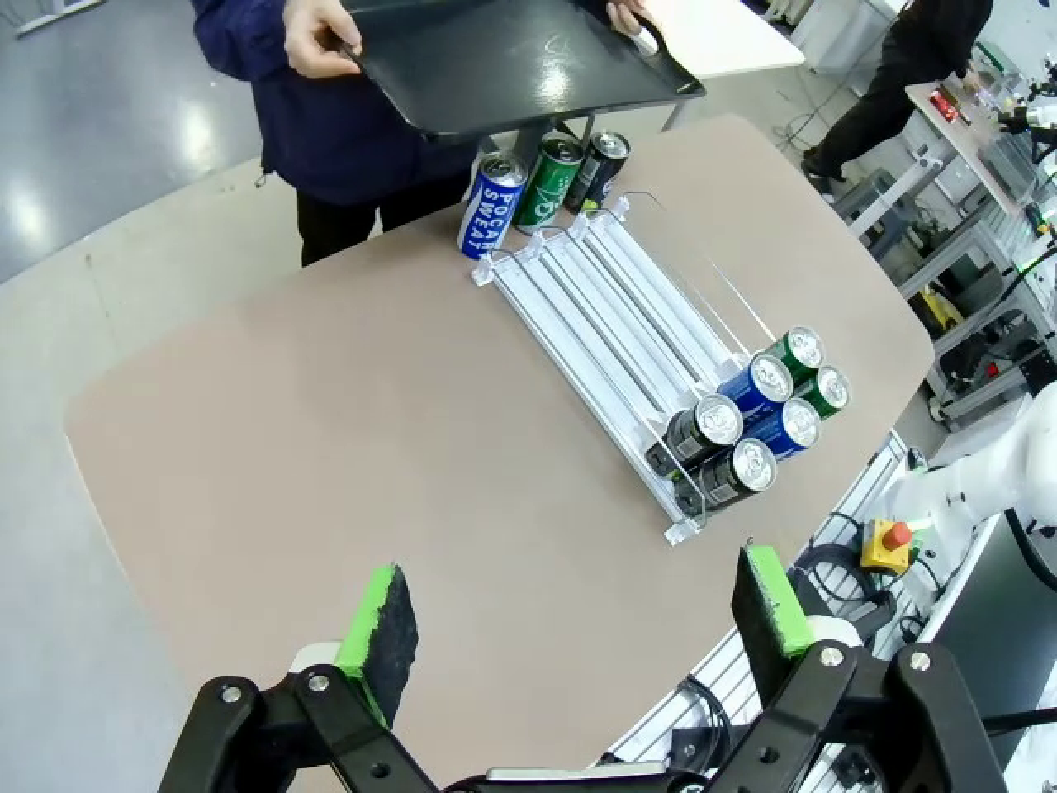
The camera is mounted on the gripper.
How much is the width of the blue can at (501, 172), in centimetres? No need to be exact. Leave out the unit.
5
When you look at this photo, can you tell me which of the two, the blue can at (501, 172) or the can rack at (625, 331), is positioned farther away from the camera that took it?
can rack
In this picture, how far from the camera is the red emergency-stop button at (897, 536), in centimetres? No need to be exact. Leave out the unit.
78
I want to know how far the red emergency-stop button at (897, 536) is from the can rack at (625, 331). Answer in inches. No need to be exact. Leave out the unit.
21
